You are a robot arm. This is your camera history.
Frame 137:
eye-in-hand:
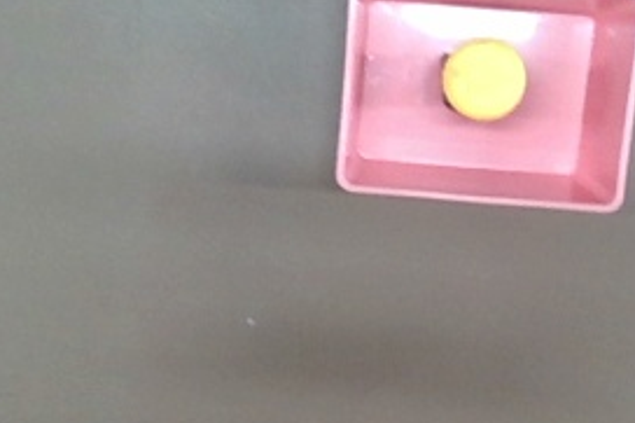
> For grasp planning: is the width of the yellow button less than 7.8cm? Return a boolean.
True
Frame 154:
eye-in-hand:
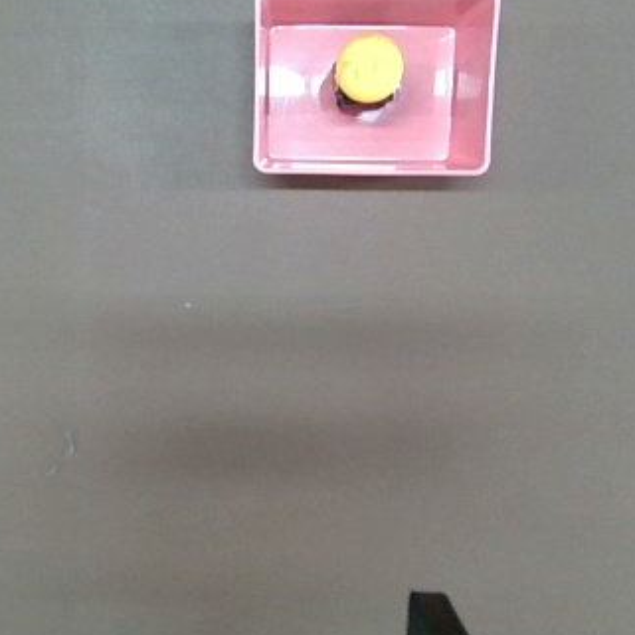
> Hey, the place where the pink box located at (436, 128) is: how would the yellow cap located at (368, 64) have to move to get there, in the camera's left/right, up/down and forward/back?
Right: 6.1cm, then down: 1.3cm, then forward: 8.9cm.
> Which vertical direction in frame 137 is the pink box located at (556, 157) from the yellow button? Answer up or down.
Down.
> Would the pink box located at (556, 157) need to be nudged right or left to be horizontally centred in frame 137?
Left.
